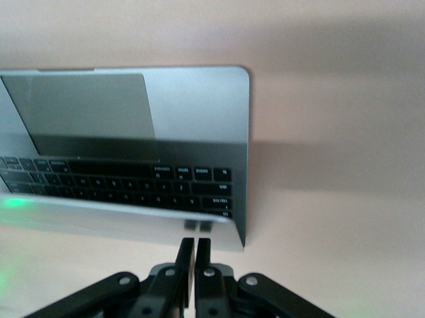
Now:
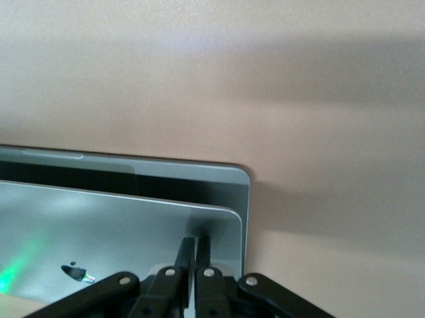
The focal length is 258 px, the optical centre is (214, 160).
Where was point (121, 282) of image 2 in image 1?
on the gripper
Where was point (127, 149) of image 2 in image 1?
[137, 60]
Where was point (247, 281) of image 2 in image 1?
on the gripper
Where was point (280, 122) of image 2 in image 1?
[277, 17]
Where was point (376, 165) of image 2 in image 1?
[363, 54]
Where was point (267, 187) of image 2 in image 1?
[267, 87]
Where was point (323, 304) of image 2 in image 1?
[319, 204]
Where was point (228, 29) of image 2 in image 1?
out of view
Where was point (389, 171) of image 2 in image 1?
[375, 59]
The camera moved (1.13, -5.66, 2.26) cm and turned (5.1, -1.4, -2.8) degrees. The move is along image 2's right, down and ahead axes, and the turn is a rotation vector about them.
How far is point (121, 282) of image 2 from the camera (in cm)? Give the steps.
Match in image 1: it moves with the camera, so can't triangulate
Estimated depth: about 10.7 cm
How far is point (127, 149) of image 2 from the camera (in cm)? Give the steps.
Match in image 1: (137, 60)
Lens distortion: small
Without the rotation = (137, 60) rotated by (-5.1, 1.4, 2.8) degrees = (150, 83)
Parallax in y = 83 - 149 = -66 px
Pixels from centre = 83 - 160 = -77 px
Depth = (focal length * move down - pixels from centre * move ahead) / parallax = (258 * (-5.66) - (-77) * 2.26) / (-66) = (-1460.28 - (-174.02)) / (-66) = -1286.26 / (-66) = 19.5 cm
